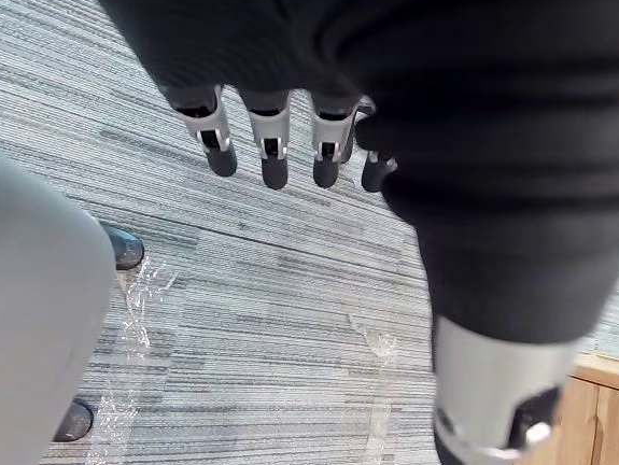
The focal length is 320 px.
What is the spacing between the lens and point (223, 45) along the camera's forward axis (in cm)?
7.0

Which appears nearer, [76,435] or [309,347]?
[76,435]

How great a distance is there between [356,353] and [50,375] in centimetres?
58.0

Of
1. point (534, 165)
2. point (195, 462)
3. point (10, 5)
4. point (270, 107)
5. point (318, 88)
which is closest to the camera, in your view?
point (534, 165)

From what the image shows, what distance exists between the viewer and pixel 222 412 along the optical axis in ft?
1.826

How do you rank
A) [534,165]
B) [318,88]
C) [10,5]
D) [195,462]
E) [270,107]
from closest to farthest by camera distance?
[534,165] < [318,88] < [270,107] < [10,5] < [195,462]

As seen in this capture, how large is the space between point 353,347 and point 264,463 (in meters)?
0.270

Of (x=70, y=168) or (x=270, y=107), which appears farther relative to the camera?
(x=70, y=168)

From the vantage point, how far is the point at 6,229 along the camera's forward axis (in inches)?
6.44

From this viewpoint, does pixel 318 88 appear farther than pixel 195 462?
No

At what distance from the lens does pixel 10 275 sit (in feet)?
0.537

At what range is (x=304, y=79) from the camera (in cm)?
8.0

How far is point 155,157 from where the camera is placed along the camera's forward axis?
0.516 m

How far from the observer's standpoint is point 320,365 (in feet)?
2.109

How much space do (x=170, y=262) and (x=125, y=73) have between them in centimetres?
29.7

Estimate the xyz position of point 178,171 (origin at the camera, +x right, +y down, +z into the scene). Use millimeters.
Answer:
(-215, -99, 530)

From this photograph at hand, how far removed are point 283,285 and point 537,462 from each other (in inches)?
27.24

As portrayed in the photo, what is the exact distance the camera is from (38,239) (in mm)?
178

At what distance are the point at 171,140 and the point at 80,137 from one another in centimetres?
12.2

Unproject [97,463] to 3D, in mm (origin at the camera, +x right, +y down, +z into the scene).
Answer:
(-316, 344, 475)

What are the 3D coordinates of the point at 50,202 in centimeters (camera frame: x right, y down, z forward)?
(-15.2, -1.7, 19.1)

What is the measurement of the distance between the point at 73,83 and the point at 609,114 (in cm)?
60.8

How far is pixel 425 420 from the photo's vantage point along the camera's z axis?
76.9 centimetres
